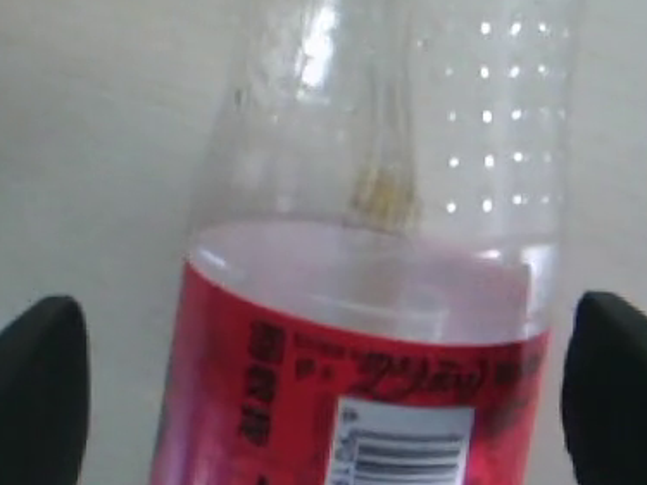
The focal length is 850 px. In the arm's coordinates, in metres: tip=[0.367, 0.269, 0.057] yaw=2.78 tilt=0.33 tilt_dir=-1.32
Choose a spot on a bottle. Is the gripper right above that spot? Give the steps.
Bottle: at (363, 323)
Spot straight below the gripper: (328, 355)
Error right in the image ≈ 0.005 m
Error up in the image ≈ 0.006 m
Image right, in the arm's axes = (cos(yaw), sin(yaw)) = (cos(2.78), sin(2.78)) = (-0.935, 0.354)
Image up, in the arm's axes = (-sin(yaw), cos(yaw)) = (-0.354, -0.935)
Move = error right × image right + error up × image up = 0.005 × (-0.935, 0.354) + 0.006 × (-0.354, -0.935) = (-0.007, -0.004) m
Goal = tip + move = (0.367, 0.269) + (-0.007, -0.004) = (0.360, 0.265) m
Distance to move = √((-0.007)² + (-0.004)²) = 0.008 m
Lined up (within 0.02 m)? 0.008 < 0.02, so yes
